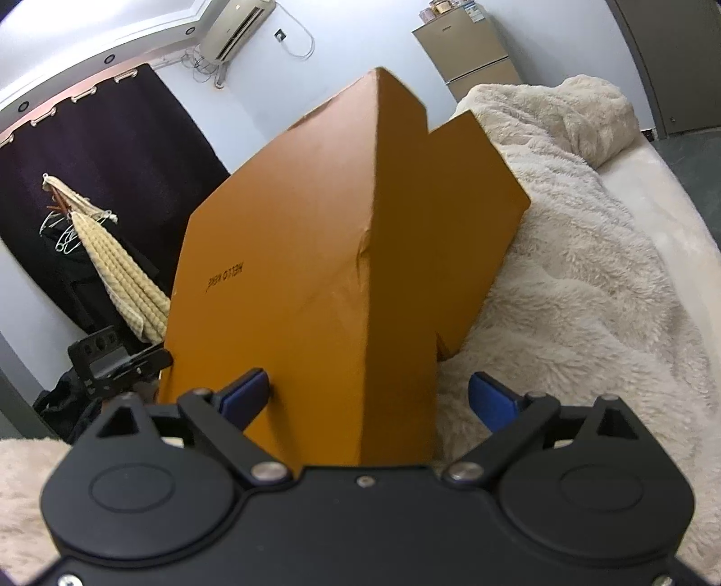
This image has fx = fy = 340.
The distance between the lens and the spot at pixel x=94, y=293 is 1.2 metres.
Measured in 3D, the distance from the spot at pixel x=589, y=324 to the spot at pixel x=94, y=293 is 1.9 metres.
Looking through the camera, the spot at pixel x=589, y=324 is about 0.2 metres away.
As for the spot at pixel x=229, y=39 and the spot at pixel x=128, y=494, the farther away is the spot at pixel x=229, y=39.
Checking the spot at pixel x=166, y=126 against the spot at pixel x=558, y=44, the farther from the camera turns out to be the spot at pixel x=166, y=126.
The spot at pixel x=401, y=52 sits 1.8 metres from the camera.
